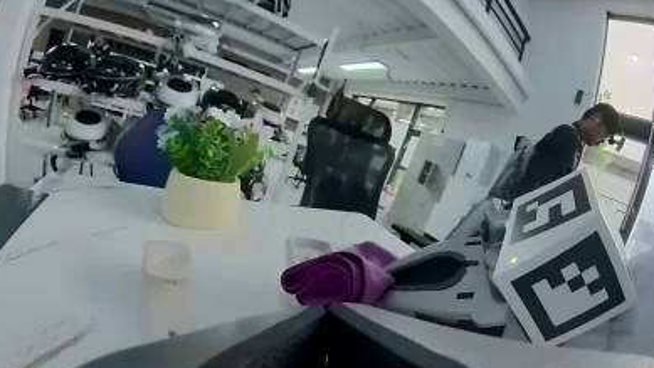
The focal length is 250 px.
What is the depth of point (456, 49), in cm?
243.3
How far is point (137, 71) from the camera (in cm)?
136.7
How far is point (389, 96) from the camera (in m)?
5.03
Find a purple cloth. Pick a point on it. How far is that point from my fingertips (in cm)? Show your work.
Where the fingertips would meet: pixel (343, 293), depth ≈ 11.0 cm
Purple cloth: pixel (347, 276), depth ≈ 18.5 cm
Ahead = object depth − fingertip depth = 18.5 − 11.0 = 7.5 cm
Right of the fingertips ≈ 0.8 cm
Down from the fingertips ≈ 2.2 cm
Distance = √(ahead² + right² + down²) = √(7.5² + 0.8² + 2.2²) = 7.9 cm
